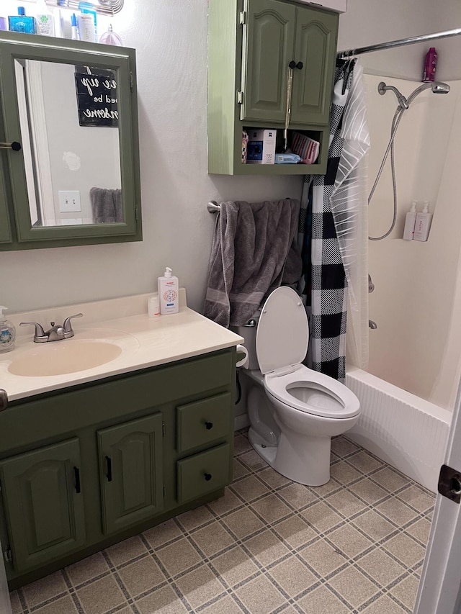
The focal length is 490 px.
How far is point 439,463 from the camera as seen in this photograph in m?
2.26

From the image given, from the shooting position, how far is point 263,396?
101 inches

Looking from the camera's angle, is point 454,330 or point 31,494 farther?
point 454,330

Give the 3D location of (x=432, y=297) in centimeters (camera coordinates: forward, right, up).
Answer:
(294, 121, 6)

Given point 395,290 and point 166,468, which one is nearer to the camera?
point 166,468

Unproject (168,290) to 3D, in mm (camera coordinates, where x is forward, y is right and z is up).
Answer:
(2139, -272, 72)

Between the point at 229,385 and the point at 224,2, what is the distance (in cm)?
151

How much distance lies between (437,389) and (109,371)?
7.10 ft

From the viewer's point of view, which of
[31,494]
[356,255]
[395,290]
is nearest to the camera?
[31,494]

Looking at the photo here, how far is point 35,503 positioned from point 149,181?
1.30m

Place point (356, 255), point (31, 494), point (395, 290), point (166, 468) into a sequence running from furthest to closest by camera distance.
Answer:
point (395, 290) > point (356, 255) > point (166, 468) > point (31, 494)

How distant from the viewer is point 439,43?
2641mm

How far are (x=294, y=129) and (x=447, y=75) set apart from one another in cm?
110

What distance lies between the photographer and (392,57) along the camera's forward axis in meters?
2.52

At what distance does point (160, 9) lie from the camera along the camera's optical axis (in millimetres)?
1885

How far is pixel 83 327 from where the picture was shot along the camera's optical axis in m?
2.01

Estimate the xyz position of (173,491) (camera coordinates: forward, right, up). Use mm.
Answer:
(1973, -231, -744)

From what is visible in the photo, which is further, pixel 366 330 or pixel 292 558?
pixel 366 330

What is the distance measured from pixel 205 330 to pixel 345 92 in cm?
123

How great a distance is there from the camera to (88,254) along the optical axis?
6.59ft

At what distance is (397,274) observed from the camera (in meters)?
2.96

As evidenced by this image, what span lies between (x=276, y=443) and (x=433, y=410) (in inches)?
30.6

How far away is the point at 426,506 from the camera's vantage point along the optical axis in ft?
7.14
